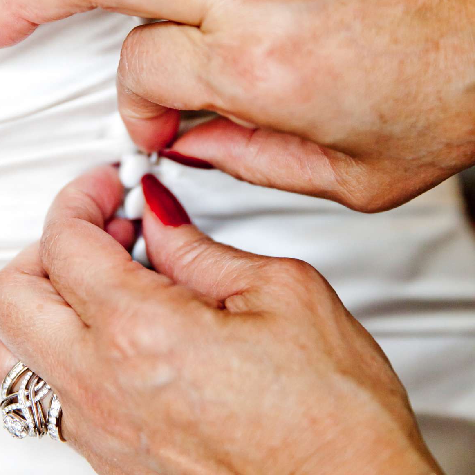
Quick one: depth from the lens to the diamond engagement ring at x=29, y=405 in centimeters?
Approximately 19.9 centimeters
